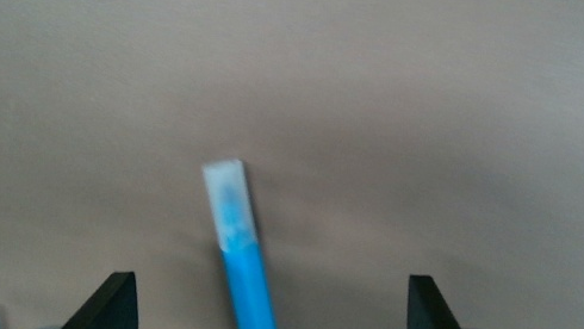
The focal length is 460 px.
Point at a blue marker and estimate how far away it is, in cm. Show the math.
Position in the image: (248, 302)
Edges: (229, 287), (266, 279)
Size in the image = √((266 - 229)² + (287 - 279)²) = 38 px
True size ≈ 1.6 cm
Distance from the camera = focal length × true size / size in the image = 460 × 1.6 / 38 = 19.4 cm
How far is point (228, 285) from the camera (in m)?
0.196
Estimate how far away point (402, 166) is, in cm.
18.9
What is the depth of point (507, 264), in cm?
19.6
